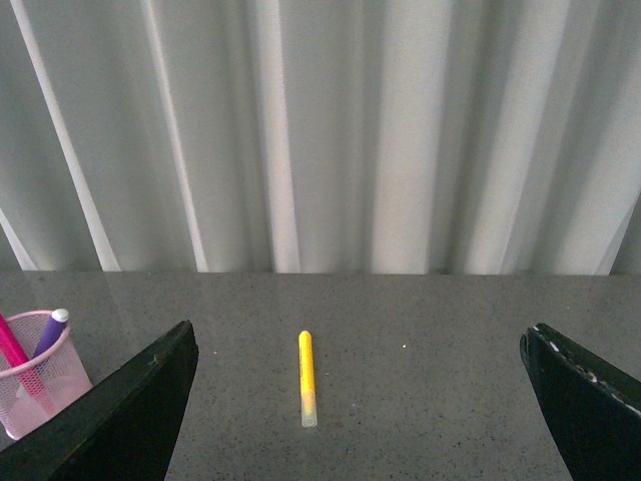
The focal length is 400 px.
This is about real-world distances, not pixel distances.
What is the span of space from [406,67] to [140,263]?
518 millimetres

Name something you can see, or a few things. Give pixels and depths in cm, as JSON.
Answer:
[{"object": "yellow marker", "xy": [305, 390], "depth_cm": 43.3}]

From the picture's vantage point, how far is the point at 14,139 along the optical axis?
0.575m

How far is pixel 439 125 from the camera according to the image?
1.697ft

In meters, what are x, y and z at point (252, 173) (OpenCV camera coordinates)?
(-0.105, -0.110, 0.613)

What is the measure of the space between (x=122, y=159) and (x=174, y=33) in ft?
0.678

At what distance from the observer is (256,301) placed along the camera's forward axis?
0.588m

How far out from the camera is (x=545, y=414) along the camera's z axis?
0.297ft

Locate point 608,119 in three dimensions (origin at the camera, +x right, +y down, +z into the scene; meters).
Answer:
(0.384, -0.168, 0.528)

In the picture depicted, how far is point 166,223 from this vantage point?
66.5 centimetres

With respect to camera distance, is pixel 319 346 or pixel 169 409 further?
pixel 319 346

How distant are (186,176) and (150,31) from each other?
0.183 m

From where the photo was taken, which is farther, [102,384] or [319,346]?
[319,346]

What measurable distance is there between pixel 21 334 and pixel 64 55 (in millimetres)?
339

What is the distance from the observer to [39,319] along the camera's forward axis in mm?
403

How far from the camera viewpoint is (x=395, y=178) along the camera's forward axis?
22.28 inches

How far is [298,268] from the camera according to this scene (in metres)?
0.643

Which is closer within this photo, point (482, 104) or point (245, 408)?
point (245, 408)
